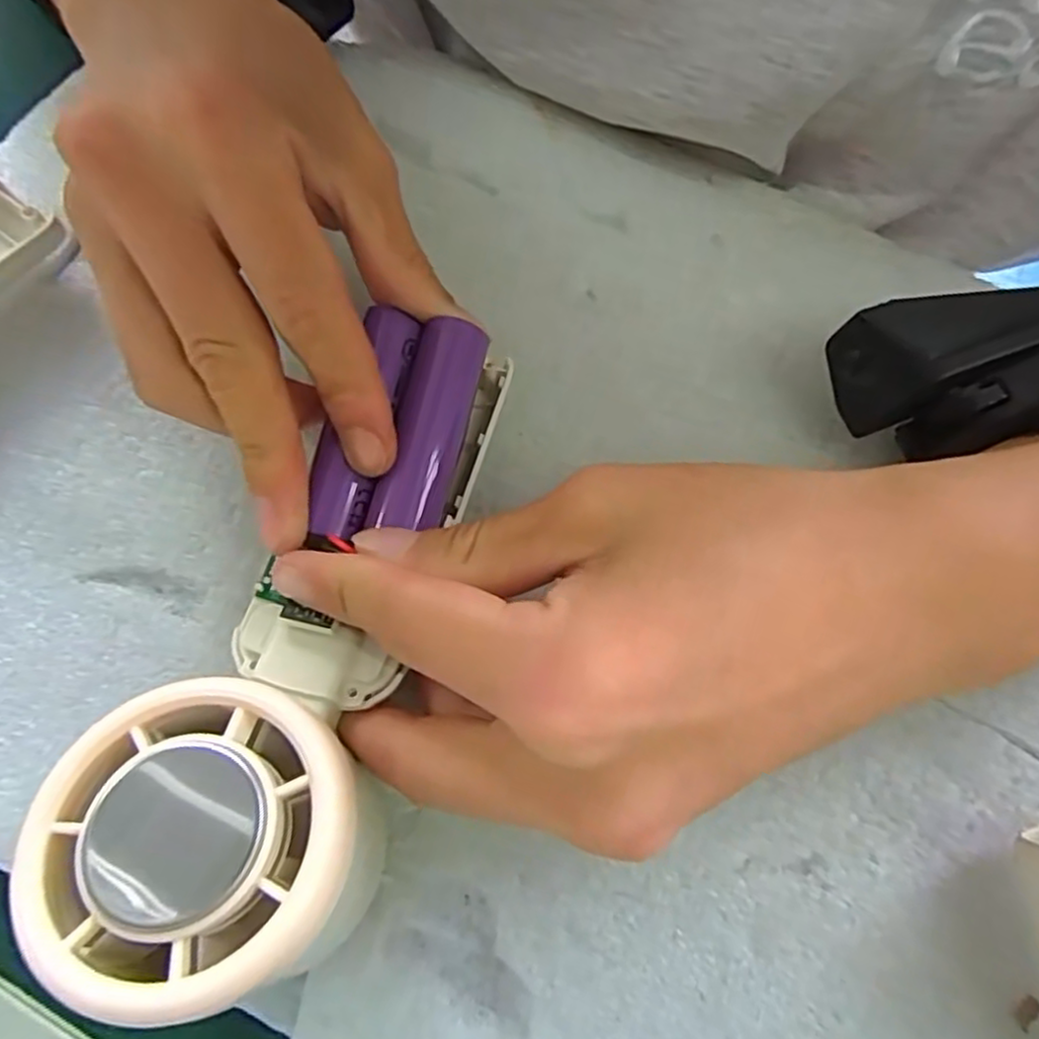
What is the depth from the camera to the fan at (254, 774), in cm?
15.6
